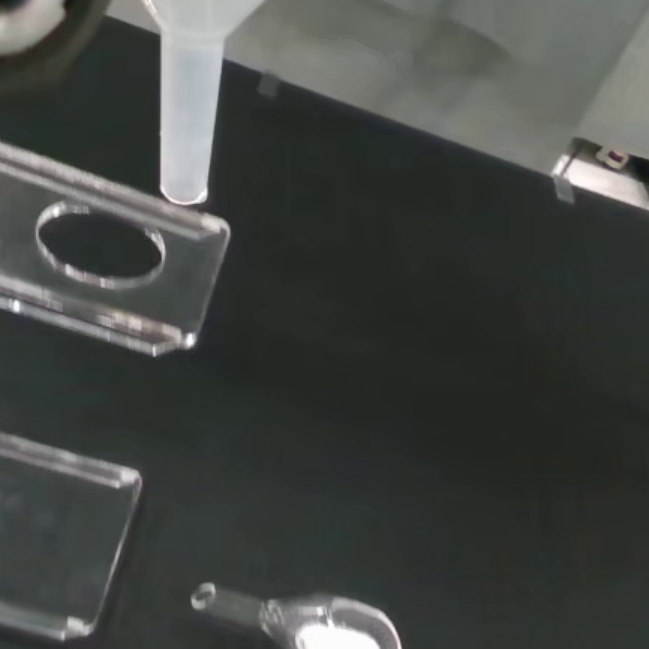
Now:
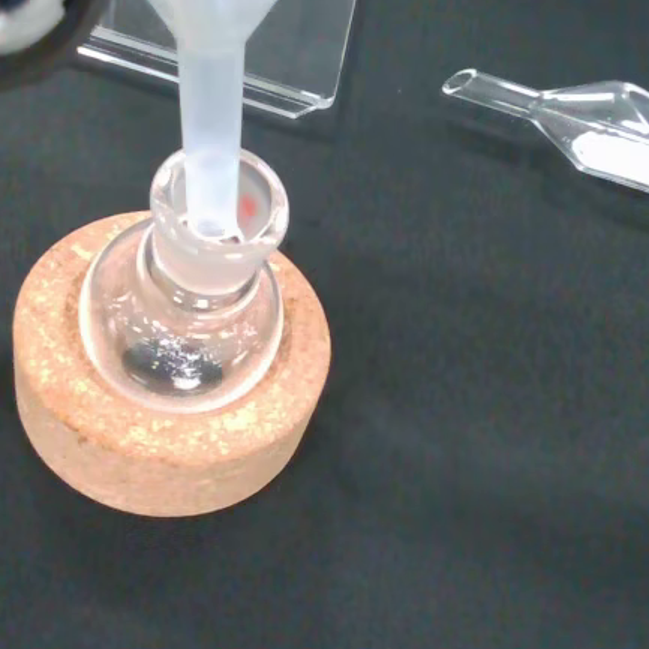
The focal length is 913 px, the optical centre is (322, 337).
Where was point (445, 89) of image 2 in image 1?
[193, 601]
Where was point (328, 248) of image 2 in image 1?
out of view
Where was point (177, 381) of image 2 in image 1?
out of view
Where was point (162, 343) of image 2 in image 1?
out of view
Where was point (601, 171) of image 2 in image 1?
out of view
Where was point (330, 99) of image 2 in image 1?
[91, 625]
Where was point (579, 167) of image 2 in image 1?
out of view
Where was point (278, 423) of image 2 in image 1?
out of view
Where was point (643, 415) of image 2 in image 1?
out of view
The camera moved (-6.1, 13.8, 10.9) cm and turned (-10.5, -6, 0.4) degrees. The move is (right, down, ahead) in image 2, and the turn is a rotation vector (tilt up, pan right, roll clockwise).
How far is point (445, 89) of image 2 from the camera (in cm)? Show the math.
Same point in image 1: (193, 601)
Lens distortion: small
Without the rotation = (193, 601) rotated by (10.5, 6, -0.4) degrees = (294, 426)
Shift in y = 426 - 89 = 337 px
Pixels from centre = 426 - 337 = 89 px
Depth = (focal length × move down - pixels from centre × move ahead) / shift = (913 × 13.8 - 89 × 10.9) / 337 = (12599.4 - 970.1) / 337 = 11629.3 / 337 = 34.5 cm
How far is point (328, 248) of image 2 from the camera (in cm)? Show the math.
Same point in image 1: out of view, so can't triangulate
Estimated depth ≈ 29.6 cm
